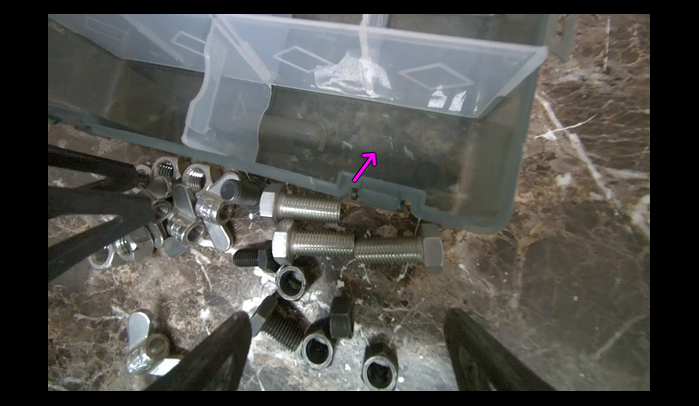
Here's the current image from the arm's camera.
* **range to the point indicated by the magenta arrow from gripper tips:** 0.10 meters.
